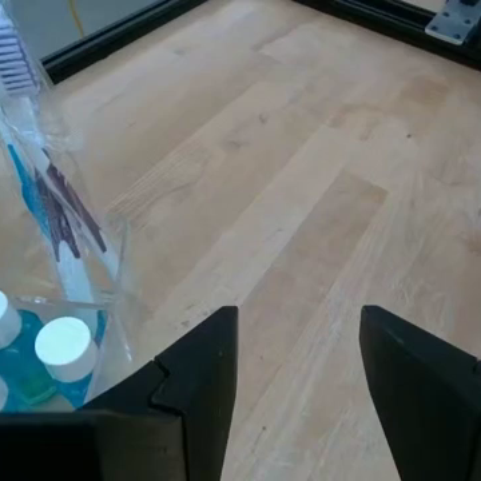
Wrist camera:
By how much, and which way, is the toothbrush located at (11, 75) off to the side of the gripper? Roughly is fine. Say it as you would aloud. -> one hundred twenty-one millimetres to the left
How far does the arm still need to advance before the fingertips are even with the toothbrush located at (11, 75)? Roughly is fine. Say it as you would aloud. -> one hundred eleven millimetres
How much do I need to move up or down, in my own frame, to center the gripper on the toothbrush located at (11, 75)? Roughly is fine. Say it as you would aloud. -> sixty-one millimetres up
